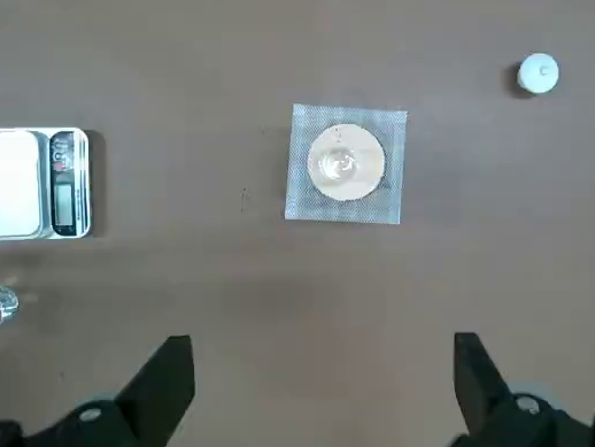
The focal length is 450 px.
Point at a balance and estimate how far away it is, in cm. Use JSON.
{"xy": [37, 167], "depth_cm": 57.7}
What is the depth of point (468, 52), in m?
0.61
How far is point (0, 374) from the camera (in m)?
0.61
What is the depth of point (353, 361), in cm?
61.7
